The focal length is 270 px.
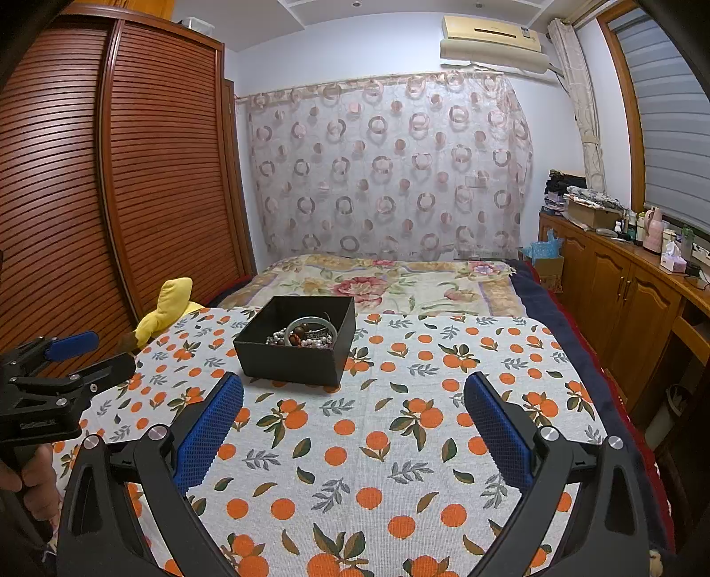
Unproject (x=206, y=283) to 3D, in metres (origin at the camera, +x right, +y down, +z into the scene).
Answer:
(-0.682, -0.075, 1.140)

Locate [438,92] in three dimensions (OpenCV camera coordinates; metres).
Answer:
(0.644, -1.571, 1.567)

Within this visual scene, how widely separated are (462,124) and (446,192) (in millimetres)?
580

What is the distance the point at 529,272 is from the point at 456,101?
55.67 inches

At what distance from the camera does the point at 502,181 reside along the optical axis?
5.685 ft

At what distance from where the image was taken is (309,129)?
188.0cm

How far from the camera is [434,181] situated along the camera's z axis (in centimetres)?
189.4

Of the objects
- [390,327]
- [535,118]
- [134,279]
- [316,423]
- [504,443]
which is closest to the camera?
[504,443]

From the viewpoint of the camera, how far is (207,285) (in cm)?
114.6

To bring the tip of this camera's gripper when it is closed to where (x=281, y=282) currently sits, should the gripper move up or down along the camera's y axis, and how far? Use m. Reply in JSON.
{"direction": "up", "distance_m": 0.121}

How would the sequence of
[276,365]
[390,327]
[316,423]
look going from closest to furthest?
[316,423] < [276,365] < [390,327]

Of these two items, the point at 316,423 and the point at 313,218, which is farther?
the point at 313,218

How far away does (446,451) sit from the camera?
21.3 centimetres

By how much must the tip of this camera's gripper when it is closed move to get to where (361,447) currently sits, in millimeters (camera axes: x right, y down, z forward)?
(7, 102, 100)

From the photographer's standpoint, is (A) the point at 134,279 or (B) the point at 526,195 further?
(B) the point at 526,195

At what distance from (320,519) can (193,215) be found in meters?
1.227

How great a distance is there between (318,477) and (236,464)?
82mm

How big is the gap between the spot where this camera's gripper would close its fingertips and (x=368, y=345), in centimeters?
25.1

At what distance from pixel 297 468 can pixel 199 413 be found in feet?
0.579

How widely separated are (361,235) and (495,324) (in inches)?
74.89

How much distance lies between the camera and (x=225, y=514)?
0.524ft

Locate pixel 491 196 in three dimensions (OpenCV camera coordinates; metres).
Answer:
(1.067, -0.795, 1.817)

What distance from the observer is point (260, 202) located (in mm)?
2222

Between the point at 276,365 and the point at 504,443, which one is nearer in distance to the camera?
the point at 504,443

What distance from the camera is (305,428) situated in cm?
25.4

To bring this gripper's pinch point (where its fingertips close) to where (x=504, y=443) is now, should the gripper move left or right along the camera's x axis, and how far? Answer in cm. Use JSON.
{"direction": "right", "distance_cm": 4.7}

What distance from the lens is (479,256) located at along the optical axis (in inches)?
80.60
